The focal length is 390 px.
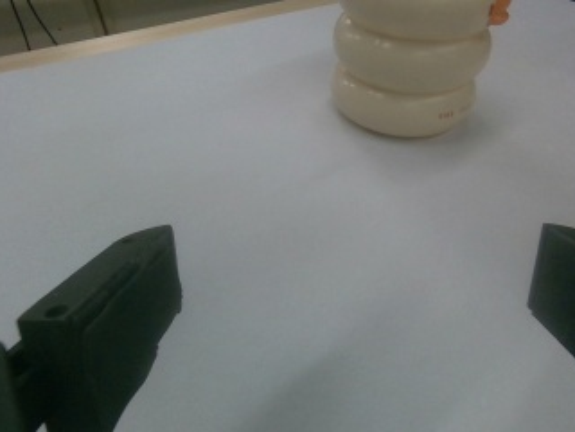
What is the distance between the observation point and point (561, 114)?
0.282 meters

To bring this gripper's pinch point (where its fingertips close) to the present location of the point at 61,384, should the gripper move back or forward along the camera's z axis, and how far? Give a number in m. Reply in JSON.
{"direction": "back", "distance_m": 0.052}

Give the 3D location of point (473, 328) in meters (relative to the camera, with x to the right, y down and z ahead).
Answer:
(0.080, 0.048, 0.161)

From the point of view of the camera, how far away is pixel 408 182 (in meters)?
0.229

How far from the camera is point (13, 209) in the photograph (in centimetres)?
22.1

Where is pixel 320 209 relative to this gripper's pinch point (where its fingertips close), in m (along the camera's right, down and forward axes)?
(0.000, -0.011, 0.102)

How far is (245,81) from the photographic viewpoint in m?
0.321

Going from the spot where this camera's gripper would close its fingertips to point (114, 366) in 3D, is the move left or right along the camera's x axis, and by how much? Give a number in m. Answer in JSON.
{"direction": "left", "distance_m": 0.047}

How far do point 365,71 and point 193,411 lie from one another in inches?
8.00

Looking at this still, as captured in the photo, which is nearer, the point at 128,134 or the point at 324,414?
the point at 324,414

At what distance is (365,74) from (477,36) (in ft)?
0.220

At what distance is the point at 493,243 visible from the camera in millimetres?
194

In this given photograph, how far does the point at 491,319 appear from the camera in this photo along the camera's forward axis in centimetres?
16.4

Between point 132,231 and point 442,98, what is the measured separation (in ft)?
0.646

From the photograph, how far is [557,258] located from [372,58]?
183mm

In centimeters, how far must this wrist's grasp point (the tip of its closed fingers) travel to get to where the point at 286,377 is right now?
6.9

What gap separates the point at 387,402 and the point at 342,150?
15.8cm

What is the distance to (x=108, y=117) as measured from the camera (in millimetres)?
285

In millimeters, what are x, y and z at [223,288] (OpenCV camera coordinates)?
(-29, 33, 181)

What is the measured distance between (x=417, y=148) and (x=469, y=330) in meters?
0.131

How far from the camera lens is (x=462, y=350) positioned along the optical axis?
6.12 inches

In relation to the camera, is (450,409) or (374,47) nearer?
(450,409)

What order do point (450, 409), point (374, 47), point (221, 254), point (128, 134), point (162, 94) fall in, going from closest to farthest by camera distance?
point (450, 409) < point (221, 254) < point (374, 47) < point (128, 134) < point (162, 94)

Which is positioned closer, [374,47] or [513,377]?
[513,377]

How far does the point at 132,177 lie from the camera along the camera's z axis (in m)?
0.237

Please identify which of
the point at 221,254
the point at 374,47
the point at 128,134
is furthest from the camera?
the point at 128,134

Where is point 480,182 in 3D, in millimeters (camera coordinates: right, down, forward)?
(117, -20, 228)
